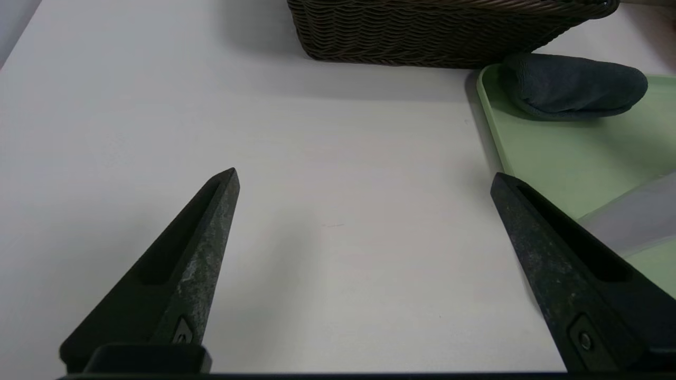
Prompt: Tell me how far into the scene the spot at pixel 500,161 sits, measured from the camera. Use centimeters. Just the number.
Response: 30.7

Prompt: Determine whether the spot at pixel 63,315 is positioned at a distance of less than 9 cm from the camera. Yes or no?
Response: no

Prompt: Tell me the distance from the viewpoint to the spot at pixel 561,254. Use centimeters. Just the number.
Response: 8.5

